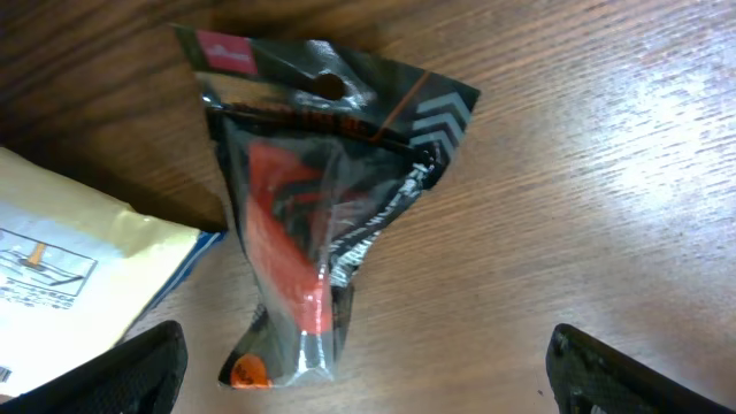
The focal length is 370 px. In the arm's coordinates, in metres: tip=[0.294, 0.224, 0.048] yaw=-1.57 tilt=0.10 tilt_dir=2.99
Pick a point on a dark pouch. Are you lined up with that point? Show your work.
Dark pouch: pixel (322, 197)
Spot straight below the gripper: (366, 250)
Gap right in the image ~ -0.014 m
Gap up in the image ~ 0.022 m
Image right, in the arm's axes = (cos(yaw), sin(yaw)) = (cos(-1.57), sin(-1.57)) = (0.001, -1.000)
Image up, in the arm's axes = (-sin(yaw), cos(yaw)) = (1.000, 0.001)
Move = gap right * image right + gap up * image up = -0.014 * (0.001, -1.000) + 0.022 * (1.000, 0.001) = (0.022, 0.014) m
Goal = tip + move = (0.294, 0.224) + (0.022, 0.014) = (0.316, 0.238) m
Distance to move = sqrt(0.022**2 + 0.014**2) = 0.026 m
Lined up (within 0.02 m)? 0.026 >= 0.02, so no
